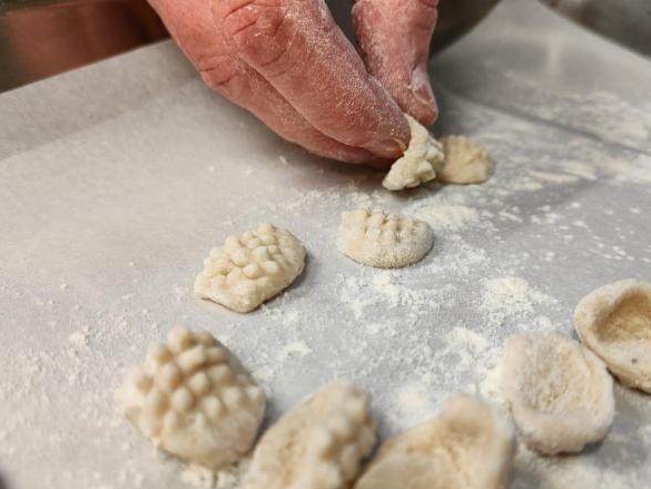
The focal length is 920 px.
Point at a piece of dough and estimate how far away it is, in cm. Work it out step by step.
Pixel: (194, 400)
Endpoints: (144, 363), (252, 442)
Size in pixels = sqrt((252 - 144)^2 + (442 - 363)^2) = 134 px
True size: about 2.8 cm
Distance = focal length * true size / size in pixels = 920 * 2.8 / 134 = 19.2 cm
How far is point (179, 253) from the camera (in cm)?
24.2
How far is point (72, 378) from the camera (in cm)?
20.7
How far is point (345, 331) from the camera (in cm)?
22.1
